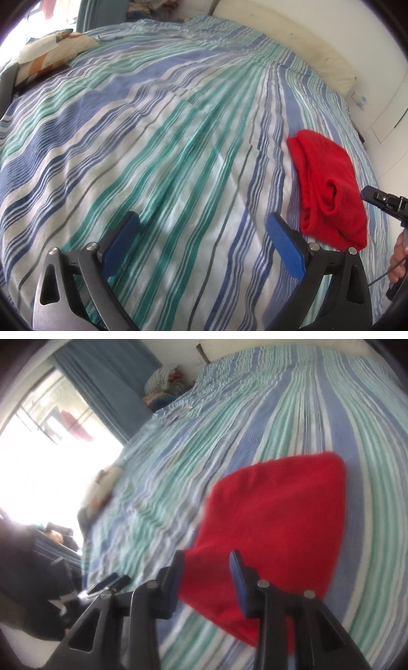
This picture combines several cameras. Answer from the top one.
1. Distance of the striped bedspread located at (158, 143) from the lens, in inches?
6.0 in, roughly.
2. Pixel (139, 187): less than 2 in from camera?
No
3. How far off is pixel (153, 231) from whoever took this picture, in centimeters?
Maybe 10.6 cm.
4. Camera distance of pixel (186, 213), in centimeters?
Its depth is about 12.2 cm.
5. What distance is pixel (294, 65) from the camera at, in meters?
0.903 m or so.
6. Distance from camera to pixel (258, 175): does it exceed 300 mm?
No
